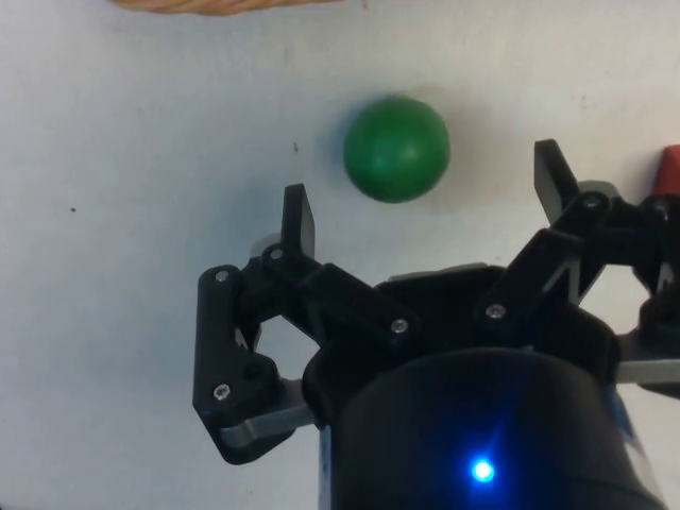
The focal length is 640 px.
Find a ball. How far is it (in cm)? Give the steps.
Pixel: (397, 149)
Endpoints: (343, 149), (449, 149)
Size in pixels = 449 − 343 = 106 px
True size ≈ 4.3 cm
Distance from the camera = focal length × true size ÷ size in pixels = 640 × 4.3 ÷ 106 = 26.0 cm
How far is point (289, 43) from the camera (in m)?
0.260
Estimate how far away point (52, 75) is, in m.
0.268
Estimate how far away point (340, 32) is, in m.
0.257
